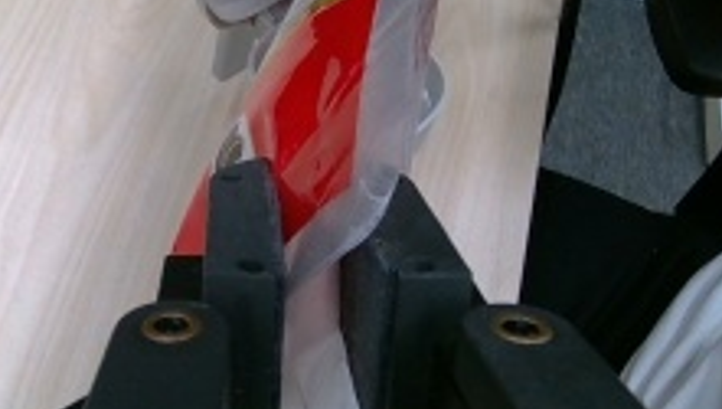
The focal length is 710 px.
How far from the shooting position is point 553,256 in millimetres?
484

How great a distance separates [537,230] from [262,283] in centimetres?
42.7

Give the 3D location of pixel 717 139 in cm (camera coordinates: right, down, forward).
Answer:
(55.5, -10.2, 121.4)

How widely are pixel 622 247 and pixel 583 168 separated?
710 millimetres

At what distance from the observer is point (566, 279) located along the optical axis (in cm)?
47.7

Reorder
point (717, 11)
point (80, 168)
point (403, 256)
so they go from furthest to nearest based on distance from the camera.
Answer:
point (717, 11) > point (80, 168) > point (403, 256)

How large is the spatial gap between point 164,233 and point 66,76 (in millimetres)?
111

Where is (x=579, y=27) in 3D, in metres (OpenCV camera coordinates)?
(0.371, -0.304, 1.299)

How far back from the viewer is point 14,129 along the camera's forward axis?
0.364 meters

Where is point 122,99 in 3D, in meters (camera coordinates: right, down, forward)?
(-0.134, -0.059, 0.385)

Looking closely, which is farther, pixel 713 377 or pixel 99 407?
pixel 713 377

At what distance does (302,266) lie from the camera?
10.1 cm

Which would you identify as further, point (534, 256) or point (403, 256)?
point (534, 256)

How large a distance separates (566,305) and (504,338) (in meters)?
0.409

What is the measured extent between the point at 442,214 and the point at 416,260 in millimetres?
311

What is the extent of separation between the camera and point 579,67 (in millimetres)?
1263

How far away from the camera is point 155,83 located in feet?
1.289

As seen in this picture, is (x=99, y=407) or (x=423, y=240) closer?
(x=99, y=407)

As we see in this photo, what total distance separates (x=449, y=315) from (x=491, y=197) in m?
0.329

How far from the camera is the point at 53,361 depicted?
1.055 ft

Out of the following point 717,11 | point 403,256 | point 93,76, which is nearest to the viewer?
point 403,256

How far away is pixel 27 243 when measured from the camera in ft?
1.119

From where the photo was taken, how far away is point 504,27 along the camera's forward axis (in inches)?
18.14
